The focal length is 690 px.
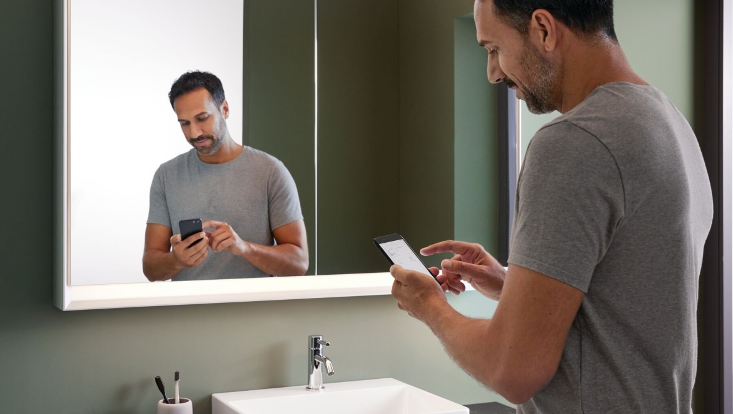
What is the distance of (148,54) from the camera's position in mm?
1346

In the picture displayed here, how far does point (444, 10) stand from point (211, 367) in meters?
0.96

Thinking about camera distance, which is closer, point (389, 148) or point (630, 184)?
point (630, 184)

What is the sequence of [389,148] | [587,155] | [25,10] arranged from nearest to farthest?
[587,155] < [25,10] < [389,148]

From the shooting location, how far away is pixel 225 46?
4.63ft

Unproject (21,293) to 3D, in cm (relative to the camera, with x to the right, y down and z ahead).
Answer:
(-65, 16, 129)

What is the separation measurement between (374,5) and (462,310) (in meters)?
0.75

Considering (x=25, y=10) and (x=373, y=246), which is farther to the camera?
(x=373, y=246)

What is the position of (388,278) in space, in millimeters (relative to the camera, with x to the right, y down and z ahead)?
(50, 165, 1601)

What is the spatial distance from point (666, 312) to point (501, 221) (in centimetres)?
95

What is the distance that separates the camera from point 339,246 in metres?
1.54

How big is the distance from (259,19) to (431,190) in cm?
55

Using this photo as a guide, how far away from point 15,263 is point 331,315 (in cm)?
66

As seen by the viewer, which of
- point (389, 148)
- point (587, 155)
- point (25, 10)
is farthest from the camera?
point (389, 148)

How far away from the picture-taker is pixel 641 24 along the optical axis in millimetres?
1962

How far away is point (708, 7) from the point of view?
204 centimetres

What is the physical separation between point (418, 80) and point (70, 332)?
2.99ft

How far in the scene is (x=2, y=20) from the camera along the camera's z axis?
4.20 ft

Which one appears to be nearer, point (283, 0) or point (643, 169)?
point (643, 169)

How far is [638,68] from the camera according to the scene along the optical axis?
196cm

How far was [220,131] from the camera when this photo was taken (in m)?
1.43

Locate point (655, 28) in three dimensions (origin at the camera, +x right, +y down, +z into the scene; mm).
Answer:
(833, -514, 1984)

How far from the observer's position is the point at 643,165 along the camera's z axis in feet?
2.43
